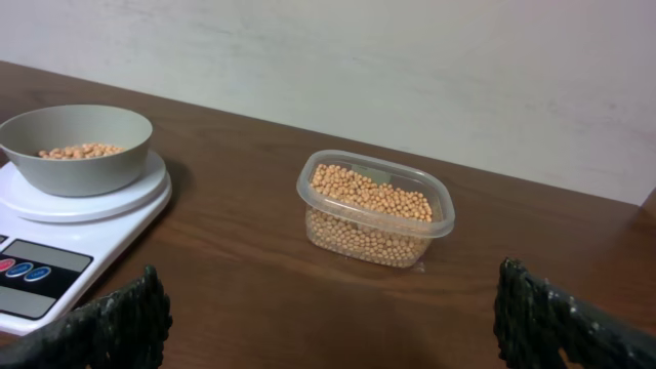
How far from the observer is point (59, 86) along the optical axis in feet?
1.944

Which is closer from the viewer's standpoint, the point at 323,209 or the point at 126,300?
the point at 126,300

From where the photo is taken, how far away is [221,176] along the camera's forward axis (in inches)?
17.35

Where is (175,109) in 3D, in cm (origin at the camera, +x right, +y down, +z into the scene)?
(-27.0, -13.3, 60.1)

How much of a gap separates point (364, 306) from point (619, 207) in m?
0.592

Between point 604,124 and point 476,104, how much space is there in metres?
0.226

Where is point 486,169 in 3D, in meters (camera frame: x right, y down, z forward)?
(0.310, -0.025, 0.634)

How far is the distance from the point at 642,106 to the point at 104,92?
3.093ft

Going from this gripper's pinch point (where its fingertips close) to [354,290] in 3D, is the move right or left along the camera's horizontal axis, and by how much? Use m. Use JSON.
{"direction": "right", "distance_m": 0.028}

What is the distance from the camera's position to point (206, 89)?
2.010 ft

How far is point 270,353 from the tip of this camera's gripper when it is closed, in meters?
0.187

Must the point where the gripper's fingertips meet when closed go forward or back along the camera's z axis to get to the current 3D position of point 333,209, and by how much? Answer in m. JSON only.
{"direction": "forward", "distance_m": 0.216}

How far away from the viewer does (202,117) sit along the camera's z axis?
1.942ft

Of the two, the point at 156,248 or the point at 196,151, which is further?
the point at 196,151

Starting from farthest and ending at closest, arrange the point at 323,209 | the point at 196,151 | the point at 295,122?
the point at 295,122 > the point at 196,151 > the point at 323,209

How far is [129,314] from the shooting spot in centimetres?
8.0

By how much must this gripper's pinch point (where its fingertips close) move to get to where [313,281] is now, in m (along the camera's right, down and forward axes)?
(-0.011, 0.060, 0.224)

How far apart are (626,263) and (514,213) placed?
0.481ft

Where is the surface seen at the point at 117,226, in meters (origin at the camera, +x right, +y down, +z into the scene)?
(-0.189, 0.039, 0.300)

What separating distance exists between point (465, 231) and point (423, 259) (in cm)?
10.3

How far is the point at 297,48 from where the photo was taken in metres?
0.562

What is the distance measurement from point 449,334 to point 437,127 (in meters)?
0.403

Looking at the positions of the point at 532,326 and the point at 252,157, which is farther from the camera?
the point at 252,157

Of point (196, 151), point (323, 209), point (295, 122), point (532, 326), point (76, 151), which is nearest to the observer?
point (532, 326)

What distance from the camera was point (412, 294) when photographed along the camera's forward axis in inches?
12.85

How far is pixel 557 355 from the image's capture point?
65 mm

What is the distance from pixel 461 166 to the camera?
0.624 metres
